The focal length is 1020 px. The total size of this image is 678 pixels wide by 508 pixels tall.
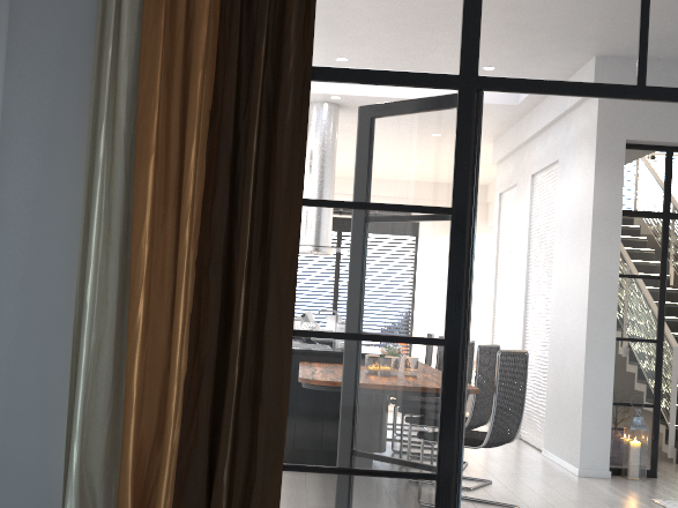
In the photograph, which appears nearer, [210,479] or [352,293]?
[210,479]

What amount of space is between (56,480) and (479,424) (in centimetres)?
433

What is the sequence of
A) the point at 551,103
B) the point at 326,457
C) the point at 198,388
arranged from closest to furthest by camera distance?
the point at 198,388 < the point at 326,457 < the point at 551,103

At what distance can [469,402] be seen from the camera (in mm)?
12314

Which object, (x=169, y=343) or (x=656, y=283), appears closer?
(x=169, y=343)

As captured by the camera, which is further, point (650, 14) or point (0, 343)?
point (650, 14)

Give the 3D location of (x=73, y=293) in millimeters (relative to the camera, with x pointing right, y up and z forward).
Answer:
(-984, -148, 3749)

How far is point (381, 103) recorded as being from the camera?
13.3 ft

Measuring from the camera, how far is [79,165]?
3774 millimetres

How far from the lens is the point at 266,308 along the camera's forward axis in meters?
3.61

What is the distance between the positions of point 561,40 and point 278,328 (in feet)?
5.33

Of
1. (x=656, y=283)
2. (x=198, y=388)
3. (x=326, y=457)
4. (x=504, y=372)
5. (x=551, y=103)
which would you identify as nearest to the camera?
(x=198, y=388)

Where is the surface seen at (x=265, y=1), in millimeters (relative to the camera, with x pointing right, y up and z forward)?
(-267, 908, 3693)

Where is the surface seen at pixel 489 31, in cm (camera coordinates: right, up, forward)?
(59, 88, 408)

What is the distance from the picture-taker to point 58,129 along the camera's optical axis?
378 cm

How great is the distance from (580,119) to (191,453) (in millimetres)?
6115

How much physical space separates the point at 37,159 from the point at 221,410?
1154mm

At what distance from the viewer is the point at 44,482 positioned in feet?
12.2

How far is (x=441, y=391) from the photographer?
3988 millimetres

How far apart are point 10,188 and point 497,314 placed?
352 inches

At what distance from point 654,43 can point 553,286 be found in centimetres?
545

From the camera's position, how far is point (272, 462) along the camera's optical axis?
3528 millimetres

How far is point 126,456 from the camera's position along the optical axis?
356 centimetres
